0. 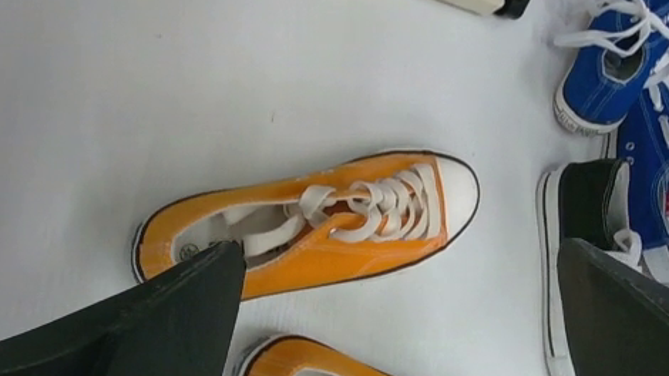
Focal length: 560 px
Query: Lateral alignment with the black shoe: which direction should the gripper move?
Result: right
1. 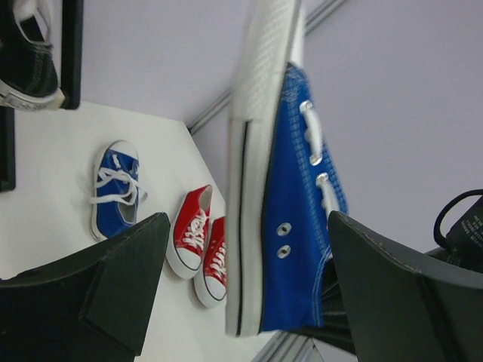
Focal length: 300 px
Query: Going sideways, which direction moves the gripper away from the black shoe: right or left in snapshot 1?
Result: right
